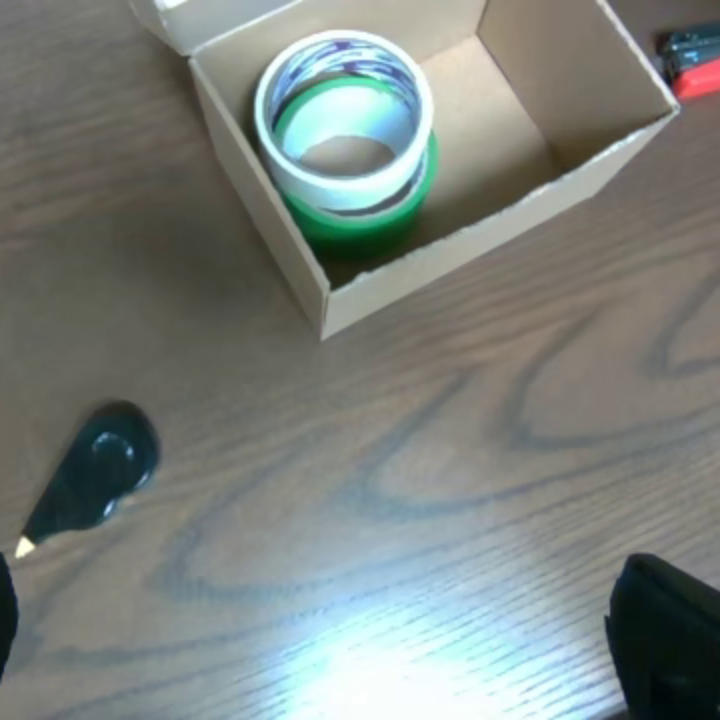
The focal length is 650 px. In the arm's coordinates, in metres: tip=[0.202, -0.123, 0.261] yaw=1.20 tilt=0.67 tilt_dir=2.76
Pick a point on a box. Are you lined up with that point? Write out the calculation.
Box: pixel (549, 89)
Where the gripper would land if lowered straight down: (297, 524)
Gap right in the picture ≈ 0.142 m
Gap up in the picture ≈ 0.247 m
Picture right, in the arm's axes = (cos(yaw), sin(yaw)) = (cos(1.20), sin(1.20)) = (0.362, 0.932)
Picture up, in the arm's axes = (-sin(yaw), cos(yaw)) = (-0.932, 0.362)
Move = gap right * picture right + gap up * picture up = 0.142 * (0.362, 0.932) + 0.247 * (-0.932, 0.362) = (-0.179, 0.222) m
New position = tip + move = (0.202, -0.123) + (-0.179, 0.222) = (0.023, 0.099) m
Distance to move = sqrt((-0.179)^2 + 0.222^2) = 0.285 m
Lined up (within 0.02 m)? 0.285 >= 0.02, so no
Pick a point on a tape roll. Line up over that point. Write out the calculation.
Tape roll: pixel (357, 53)
Where the gripper would land if lowered straight down: (297, 524)
Gap right in the picture ≈ 0.027 m
Gap up in the picture ≈ 0.236 m
Picture right, in the arm's axes = (cos(yaw), sin(yaw)) = (cos(1.20), sin(1.20)) = (0.362, 0.932)
Picture up, in the arm's axes = (-sin(yaw), cos(yaw)) = (-0.932, 0.362)
Move = gap right * picture right + gap up * picture up = 0.027 * (0.362, 0.932) + 0.236 * (-0.932, 0.362) = (-0.210, 0.111) m
New position = tip + move = (0.202, -0.123) + (-0.210, 0.111) = (-0.008, -0.012) m
Distance to move = sqrt((-0.210)^2 + 0.111^2) = 0.238 m
Already lined up (within 0.02 m)? 0.238 >= 0.02, so no
